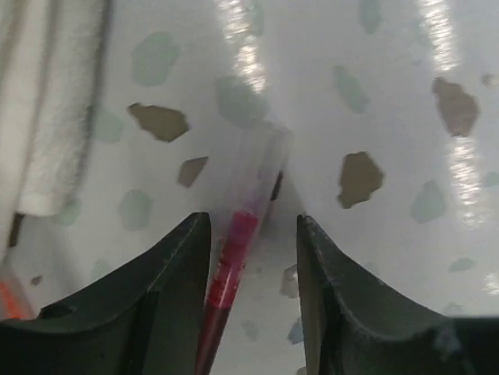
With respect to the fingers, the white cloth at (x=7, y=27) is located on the left.
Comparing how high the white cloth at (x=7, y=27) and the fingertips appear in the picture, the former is higher.
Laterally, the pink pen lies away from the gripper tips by 0.4 cm to the right.
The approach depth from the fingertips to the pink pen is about 1.7 cm.
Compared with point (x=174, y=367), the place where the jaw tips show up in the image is higher.
